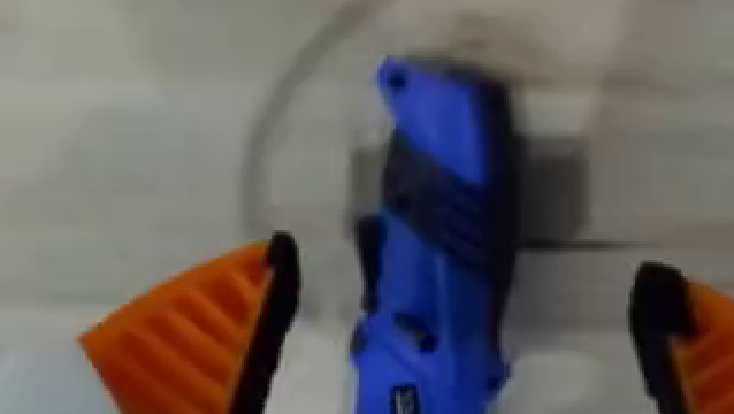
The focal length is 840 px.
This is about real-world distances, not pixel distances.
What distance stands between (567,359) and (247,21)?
17.0 cm

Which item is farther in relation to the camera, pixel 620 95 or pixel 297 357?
pixel 297 357

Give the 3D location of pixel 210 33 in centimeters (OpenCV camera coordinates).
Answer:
(-5.4, -6.1, 30.7)

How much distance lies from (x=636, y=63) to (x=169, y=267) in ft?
0.616

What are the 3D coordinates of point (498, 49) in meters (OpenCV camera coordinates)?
(0.046, -0.055, 0.293)

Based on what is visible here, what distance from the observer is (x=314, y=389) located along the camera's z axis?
1.082ft

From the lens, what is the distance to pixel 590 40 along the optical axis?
0.942ft

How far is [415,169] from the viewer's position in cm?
27.0

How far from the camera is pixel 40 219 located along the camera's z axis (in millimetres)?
332

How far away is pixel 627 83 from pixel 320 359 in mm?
154

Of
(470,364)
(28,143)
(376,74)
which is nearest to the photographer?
(470,364)

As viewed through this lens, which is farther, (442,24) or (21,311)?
(21,311)

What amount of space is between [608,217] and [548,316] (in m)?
0.043

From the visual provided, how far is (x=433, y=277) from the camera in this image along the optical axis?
0.897 ft

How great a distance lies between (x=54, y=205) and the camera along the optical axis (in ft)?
1.082

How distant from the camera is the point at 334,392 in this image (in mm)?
329

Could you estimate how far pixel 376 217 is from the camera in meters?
0.284

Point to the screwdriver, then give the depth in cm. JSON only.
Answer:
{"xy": [431, 295], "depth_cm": 27.4}
